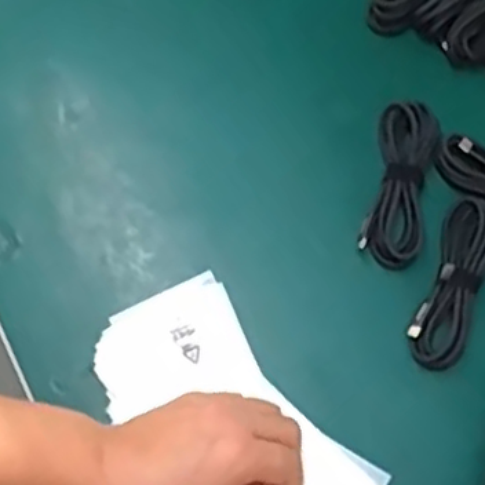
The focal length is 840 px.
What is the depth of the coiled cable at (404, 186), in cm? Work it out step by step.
Endpoints: (415, 101), (387, 269)
True size ≈ 11.2 cm
Apparent size = √((415 - 387)² + (269 - 101)²) = 170 px
Depth = focal length · true size / apparent size = 840 · 11.2 / 170 = 55.3 cm
